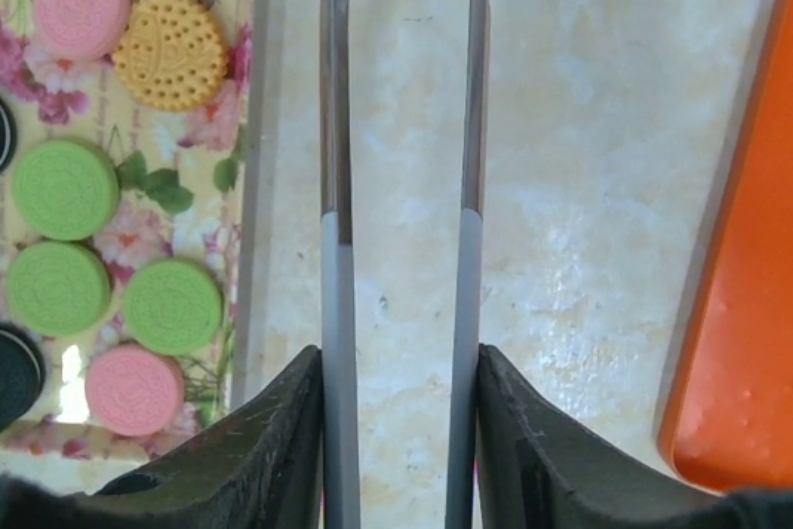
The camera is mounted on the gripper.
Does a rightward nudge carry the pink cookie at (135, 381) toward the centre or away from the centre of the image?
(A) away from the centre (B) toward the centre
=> B
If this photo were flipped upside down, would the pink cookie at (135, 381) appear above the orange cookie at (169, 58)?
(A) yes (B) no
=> A
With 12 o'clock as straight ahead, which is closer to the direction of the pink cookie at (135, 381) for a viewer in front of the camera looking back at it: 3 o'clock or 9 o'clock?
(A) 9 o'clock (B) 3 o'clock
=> B
